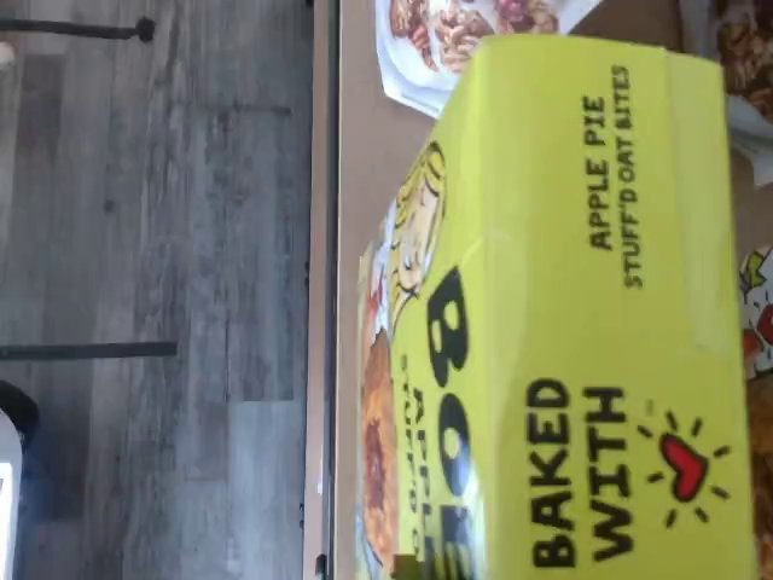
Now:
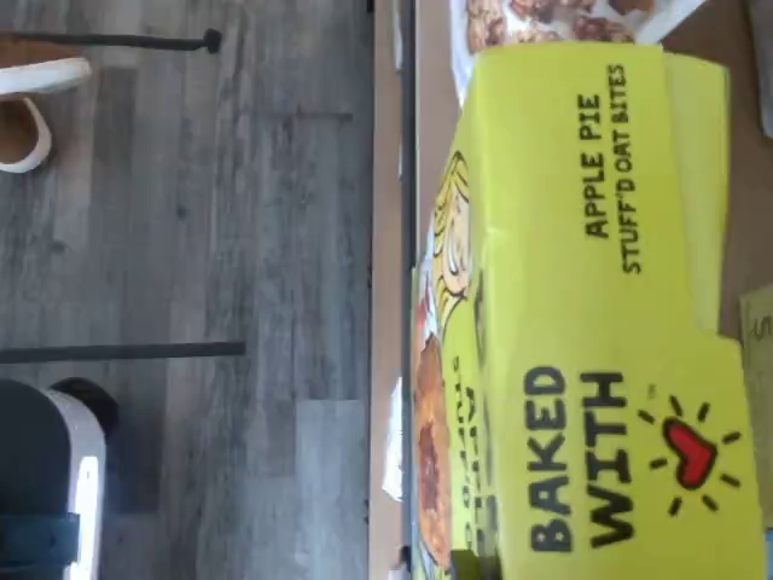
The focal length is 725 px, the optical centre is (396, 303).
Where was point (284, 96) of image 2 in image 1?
[220, 88]
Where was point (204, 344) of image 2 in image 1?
[133, 344]
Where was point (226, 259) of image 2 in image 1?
[157, 255]
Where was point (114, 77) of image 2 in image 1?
[40, 65]
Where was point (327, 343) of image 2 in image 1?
[263, 343]
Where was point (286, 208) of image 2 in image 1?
[221, 203]
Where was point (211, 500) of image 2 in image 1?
[139, 506]
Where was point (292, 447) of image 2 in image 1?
[225, 450]
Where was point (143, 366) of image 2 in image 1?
[66, 367]
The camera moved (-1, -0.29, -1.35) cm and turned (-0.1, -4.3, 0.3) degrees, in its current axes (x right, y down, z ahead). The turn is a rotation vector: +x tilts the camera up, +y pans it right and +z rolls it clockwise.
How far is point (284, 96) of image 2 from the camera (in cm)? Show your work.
Match in image 1: (220, 88)
Lens distortion: small
With the camera's turn undone = (220, 88) rotated by (0.1, 4.3, -0.3) degrees = (276, 91)
Shift in x = 276 - 284 = -8 px, too small to triangulate
Estimated depth ≈ 109.6 cm
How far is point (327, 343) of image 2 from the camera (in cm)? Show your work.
Match in image 1: (263, 343)
Lens distortion: small
With the camera's turn undone = (263, 343) rotated by (0.1, 4.3, -0.3) degrees = (319, 342)
Shift in x = 319 - 327 = -8 px, too small to triangulate
Estimated depth ≈ 101.6 cm
